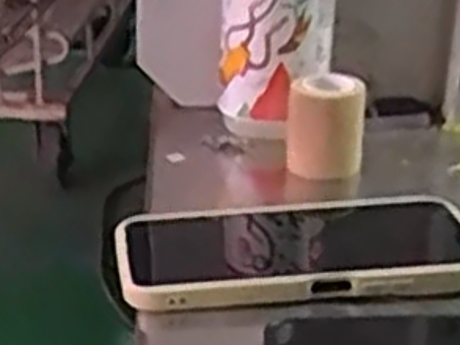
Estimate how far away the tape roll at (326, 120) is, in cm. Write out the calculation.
Edges: (326, 72), (326, 182)
Real size ≈ 6.4 cm
Apparent size = 182 - 72 = 110 px
Focal length ≈ 1050 px
Distance = focal length × real size / apparent size = 1050 × 6.4 / 110 = 61.1 cm
